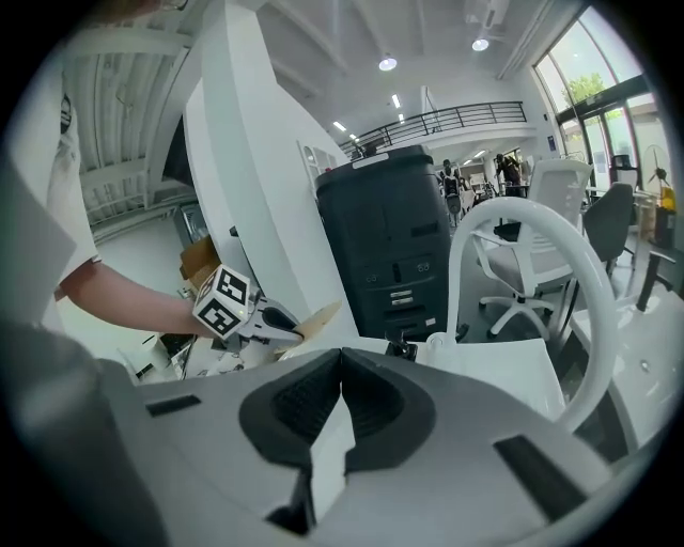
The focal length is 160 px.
Q: i need the depth for the point at [412, 341]
Report lengths in m. Reply in plain English.
A: Along the camera's viewing axis, the point at [412, 341] is 0.79 m out.
Q: I want to know how far the point at [215, 262] is from the camera. Report lengths in m. Reply in plain English.
A: Seen from the camera, the point at [215, 262] lies at a depth of 1.20 m.
Q: How far does the point at [421, 228] lie from the point of view of this shot in m? Reply in plain English.
A: In camera coordinates, the point at [421, 228] has a depth of 0.59 m.
